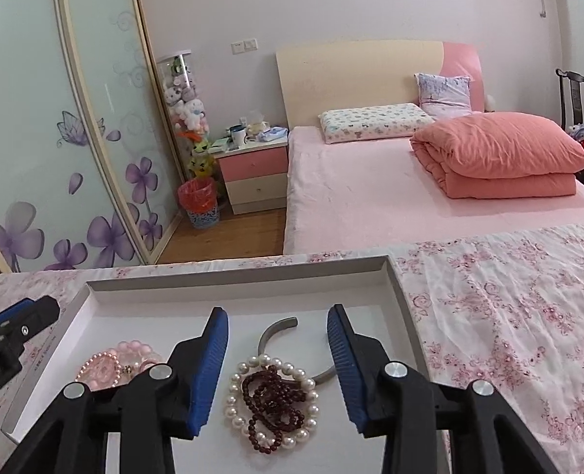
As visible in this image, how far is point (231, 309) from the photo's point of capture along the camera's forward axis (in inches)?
10.49

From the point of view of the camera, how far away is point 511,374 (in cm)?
16.1

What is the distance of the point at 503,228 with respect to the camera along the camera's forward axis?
778 mm

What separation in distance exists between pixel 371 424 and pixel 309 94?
6.680 ft

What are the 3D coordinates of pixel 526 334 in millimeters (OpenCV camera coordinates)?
(197, 80, 184)

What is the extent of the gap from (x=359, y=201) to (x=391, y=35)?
57.95 inches

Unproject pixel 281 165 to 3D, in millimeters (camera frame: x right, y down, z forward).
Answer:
(-63, -441, 1819)

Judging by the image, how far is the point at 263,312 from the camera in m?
0.261

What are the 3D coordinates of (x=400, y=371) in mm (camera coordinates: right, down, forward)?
(31, 37, 74)

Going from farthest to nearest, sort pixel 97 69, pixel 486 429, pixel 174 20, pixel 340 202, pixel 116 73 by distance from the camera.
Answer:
pixel 174 20 > pixel 116 73 > pixel 97 69 > pixel 340 202 > pixel 486 429

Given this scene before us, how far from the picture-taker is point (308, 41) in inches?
67.30

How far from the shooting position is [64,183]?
1.033 m

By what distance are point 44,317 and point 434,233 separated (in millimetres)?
904

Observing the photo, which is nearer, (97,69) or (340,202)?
(340,202)

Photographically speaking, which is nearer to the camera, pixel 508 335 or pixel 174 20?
pixel 508 335

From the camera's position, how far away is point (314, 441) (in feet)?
0.517

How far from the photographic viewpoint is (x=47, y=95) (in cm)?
87.7

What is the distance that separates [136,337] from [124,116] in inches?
66.03

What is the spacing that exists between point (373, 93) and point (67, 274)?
78.05 inches

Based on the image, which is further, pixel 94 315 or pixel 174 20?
pixel 174 20

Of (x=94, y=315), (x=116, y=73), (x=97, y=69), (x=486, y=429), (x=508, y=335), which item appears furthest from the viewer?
(x=116, y=73)

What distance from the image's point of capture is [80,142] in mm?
1127

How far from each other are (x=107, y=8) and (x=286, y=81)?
1.307 meters
